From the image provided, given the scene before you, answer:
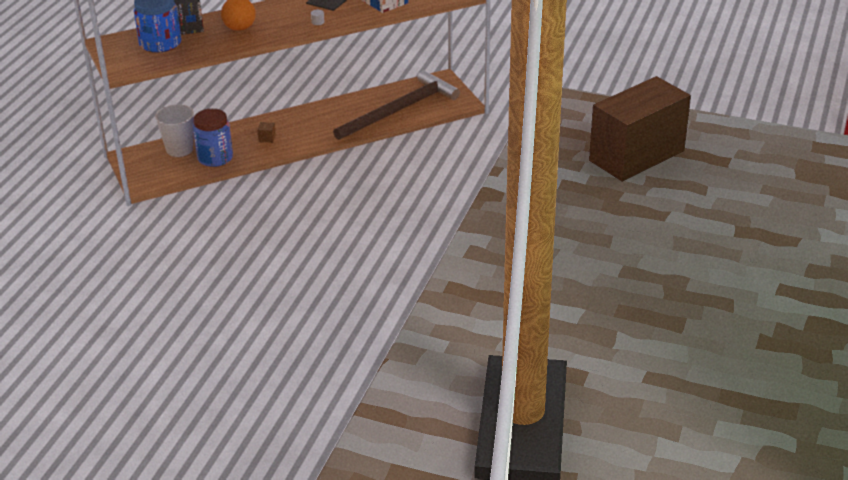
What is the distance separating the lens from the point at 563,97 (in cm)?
119.8

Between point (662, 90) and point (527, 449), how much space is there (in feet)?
1.27

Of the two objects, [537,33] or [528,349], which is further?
[528,349]

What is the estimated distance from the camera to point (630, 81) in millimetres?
3004

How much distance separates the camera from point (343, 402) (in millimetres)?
2210

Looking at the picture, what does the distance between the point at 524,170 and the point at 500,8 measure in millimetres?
2700

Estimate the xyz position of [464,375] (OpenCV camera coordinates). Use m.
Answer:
(0.028, 0.093, 0.915)

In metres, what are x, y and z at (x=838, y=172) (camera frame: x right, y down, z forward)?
(0.340, -0.055, 1.099)

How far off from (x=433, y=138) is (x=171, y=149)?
0.55m

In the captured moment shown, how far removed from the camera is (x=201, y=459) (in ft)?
6.94

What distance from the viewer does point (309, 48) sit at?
3147 mm

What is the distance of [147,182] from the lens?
269.9cm

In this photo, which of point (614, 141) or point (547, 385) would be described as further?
point (614, 141)

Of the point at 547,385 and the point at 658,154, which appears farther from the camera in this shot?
the point at 658,154

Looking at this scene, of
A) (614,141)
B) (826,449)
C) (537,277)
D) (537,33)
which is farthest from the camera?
(614,141)

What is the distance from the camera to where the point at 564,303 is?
973 millimetres

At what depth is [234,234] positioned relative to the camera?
2.58 m

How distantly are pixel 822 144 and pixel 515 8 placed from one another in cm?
53.5

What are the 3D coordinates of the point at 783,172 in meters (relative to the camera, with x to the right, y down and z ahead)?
(0.295, -0.055, 1.100)

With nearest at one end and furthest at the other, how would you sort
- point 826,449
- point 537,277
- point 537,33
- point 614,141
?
point 537,33
point 537,277
point 826,449
point 614,141

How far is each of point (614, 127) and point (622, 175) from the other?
1.65 inches

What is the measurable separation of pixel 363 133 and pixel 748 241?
6.084 feet

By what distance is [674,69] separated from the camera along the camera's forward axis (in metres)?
3.04
